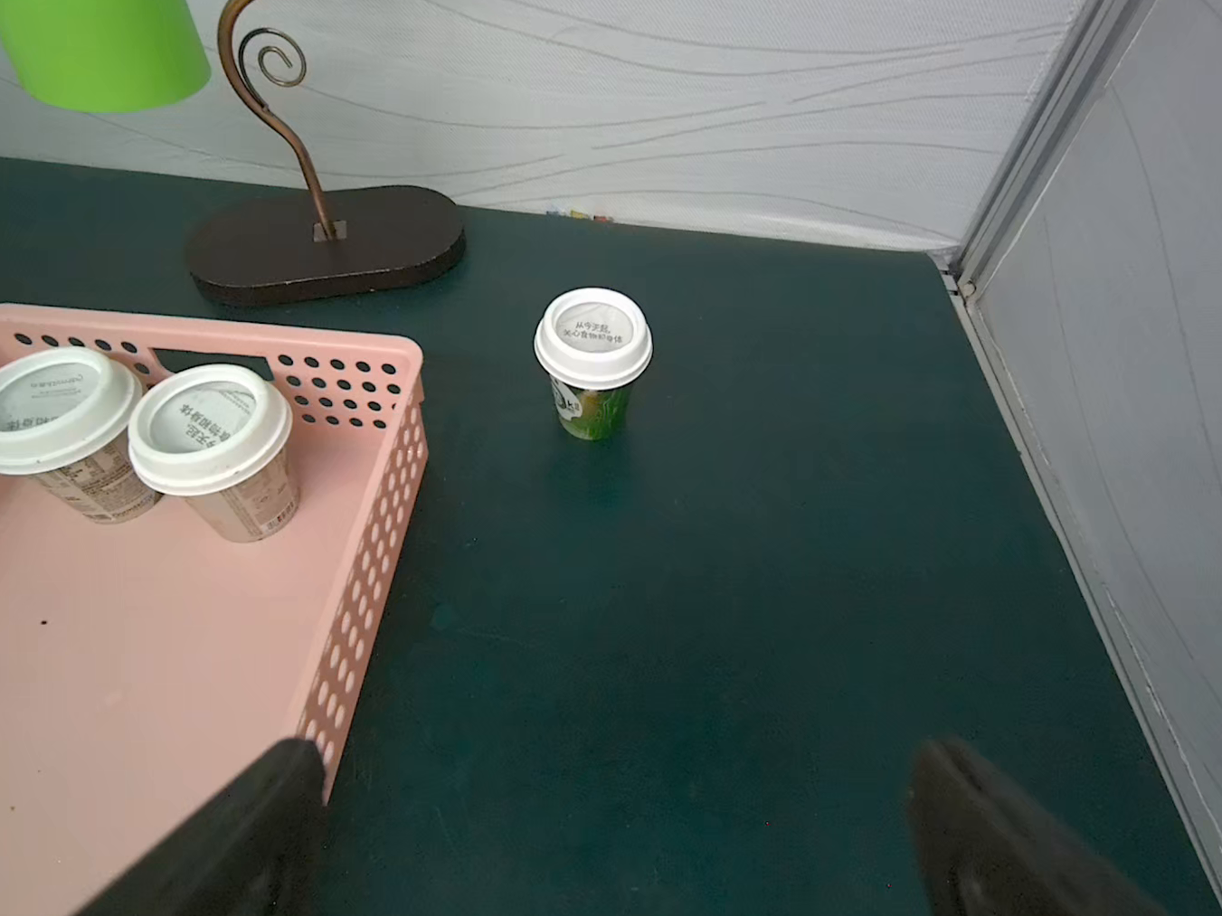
Query: Tell me if the green-labelled cup at 591,336 would slide into a 10 cm opening without touching the sides. Return a boolean.
Result: true
Query: The green-labelled cup at 591,336 vs the white-lidded yogurt cup at 211,423, which is nearer the lens?
Result: the white-lidded yogurt cup
Query: Tell me the distance from the camera to the pink basket at 5,679. [centimeters]
Result: approx. 30.0 cm
